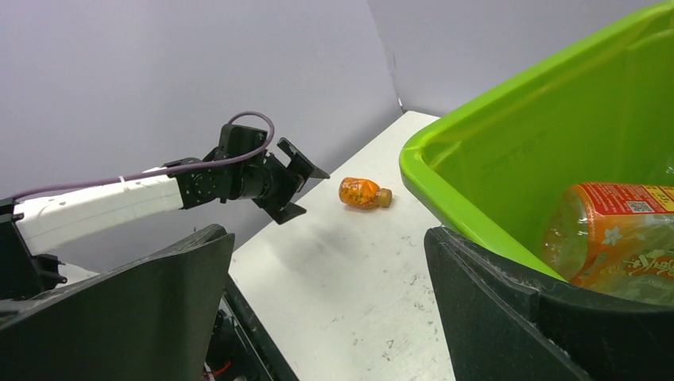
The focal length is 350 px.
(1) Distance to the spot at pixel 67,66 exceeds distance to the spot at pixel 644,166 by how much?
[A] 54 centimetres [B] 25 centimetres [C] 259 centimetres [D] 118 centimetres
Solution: B
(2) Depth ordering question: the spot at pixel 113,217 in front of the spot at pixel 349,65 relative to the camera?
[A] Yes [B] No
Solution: A
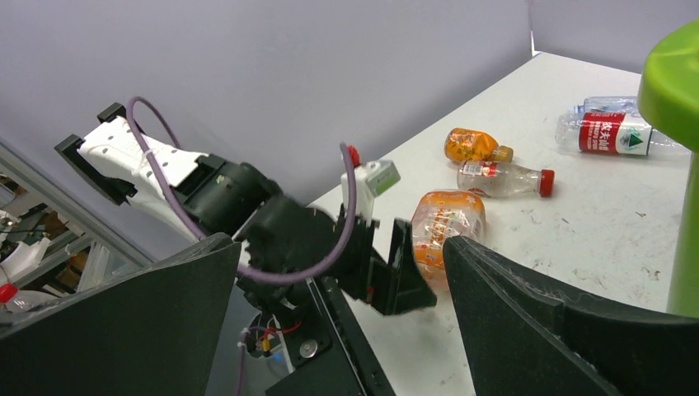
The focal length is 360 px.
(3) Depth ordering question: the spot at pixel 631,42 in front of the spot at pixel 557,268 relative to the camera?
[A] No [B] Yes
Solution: A
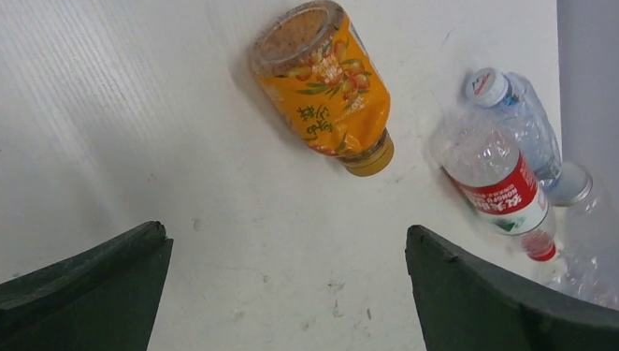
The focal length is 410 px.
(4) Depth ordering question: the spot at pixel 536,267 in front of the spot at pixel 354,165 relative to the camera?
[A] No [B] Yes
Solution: A
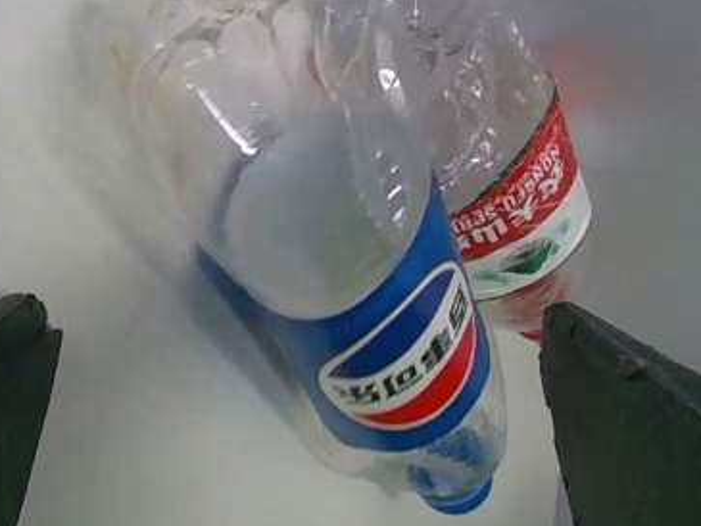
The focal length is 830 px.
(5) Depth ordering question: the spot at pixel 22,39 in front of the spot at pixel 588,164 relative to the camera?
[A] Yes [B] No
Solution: A
